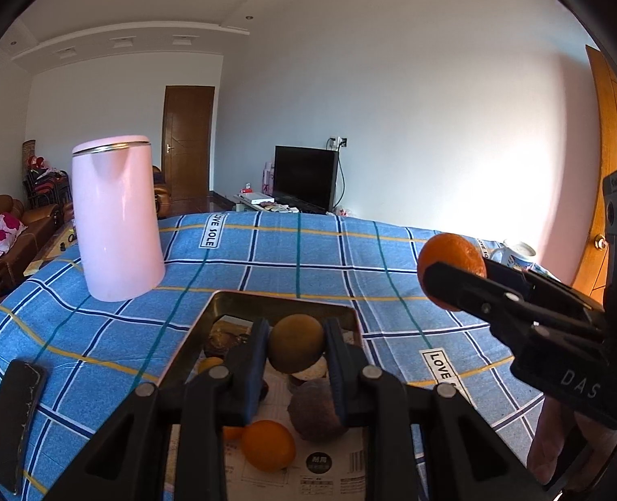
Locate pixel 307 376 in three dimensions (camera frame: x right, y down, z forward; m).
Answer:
(0.000, 0.098, 0.175)

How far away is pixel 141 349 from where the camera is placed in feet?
0.639

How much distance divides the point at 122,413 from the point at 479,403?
0.286m

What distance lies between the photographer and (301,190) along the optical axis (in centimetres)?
190.2

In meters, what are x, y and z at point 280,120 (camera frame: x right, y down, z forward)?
(-0.261, -1.309, 2.243)

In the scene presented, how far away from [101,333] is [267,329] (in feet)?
0.772

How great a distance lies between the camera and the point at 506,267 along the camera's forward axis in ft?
0.395

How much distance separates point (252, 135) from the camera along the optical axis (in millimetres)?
2740

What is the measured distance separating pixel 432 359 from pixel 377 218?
1431 mm

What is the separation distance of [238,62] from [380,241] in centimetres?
380.1

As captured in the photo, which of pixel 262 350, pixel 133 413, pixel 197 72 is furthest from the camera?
pixel 197 72

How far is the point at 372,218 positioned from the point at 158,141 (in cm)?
359.8

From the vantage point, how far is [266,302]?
248 millimetres

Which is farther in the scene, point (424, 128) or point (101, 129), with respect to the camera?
point (101, 129)

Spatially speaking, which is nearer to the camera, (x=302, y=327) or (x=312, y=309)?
(x=302, y=327)

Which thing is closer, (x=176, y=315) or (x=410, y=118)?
(x=176, y=315)

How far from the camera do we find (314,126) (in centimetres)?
190.2

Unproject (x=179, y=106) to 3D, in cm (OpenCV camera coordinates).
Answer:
(-208.8, -242.4, 319.0)

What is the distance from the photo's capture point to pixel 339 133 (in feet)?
5.593

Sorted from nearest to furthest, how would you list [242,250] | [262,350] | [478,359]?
[262,350] → [478,359] → [242,250]

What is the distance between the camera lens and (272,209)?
195.9cm

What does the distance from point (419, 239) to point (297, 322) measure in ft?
1.471

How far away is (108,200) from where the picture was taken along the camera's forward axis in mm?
218
